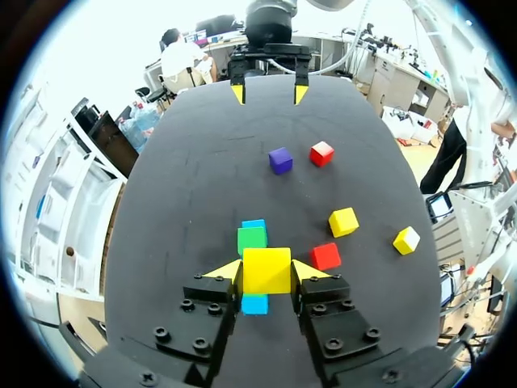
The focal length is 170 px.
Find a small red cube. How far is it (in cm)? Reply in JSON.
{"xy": [325, 258], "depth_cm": 19.7}
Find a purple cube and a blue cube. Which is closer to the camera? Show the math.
Purple cube: at (280, 159), depth ≈ 27.7 cm
Blue cube: at (254, 305), depth ≈ 17.3 cm
Compare the depths: 17.3 < 27.7
Closer: blue cube
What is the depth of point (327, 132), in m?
0.344
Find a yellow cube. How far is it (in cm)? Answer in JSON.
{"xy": [343, 221], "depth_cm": 21.7}
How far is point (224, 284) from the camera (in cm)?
7.1
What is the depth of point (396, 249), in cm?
21.4
